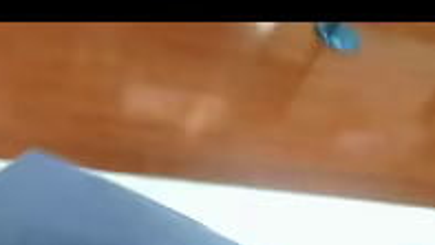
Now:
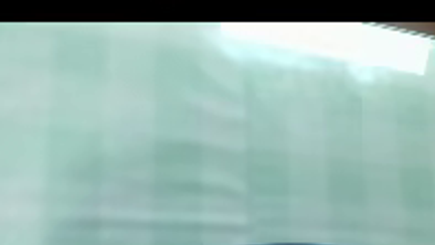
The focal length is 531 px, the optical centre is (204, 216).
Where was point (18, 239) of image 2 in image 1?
out of view
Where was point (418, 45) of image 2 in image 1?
[317, 203]
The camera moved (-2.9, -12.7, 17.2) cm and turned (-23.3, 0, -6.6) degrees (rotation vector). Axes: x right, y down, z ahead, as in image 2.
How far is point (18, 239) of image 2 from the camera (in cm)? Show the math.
Same point in image 1: out of view, so can't triangulate
Estimated depth ≈ 35.1 cm
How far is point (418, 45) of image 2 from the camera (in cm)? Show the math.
Same point in image 1: (317, 203)
Lens distortion: small
With the camera's turn undone = (317, 203) rotated by (23.3, 0, 6.6) degrees = (342, -12)
Disparity in x = 342 - 418 = -76 px
Pixels from centre = 342 - 204 = 138 px
Depth = (focal length * move right - pixels from centre * move ahead) / disparity = (531 * (-2.9) - 138 * 17.2) / (-76) = (-1539.9 - 2373.6) / (-76) = -3913.5 / (-76) = 51.5 cm
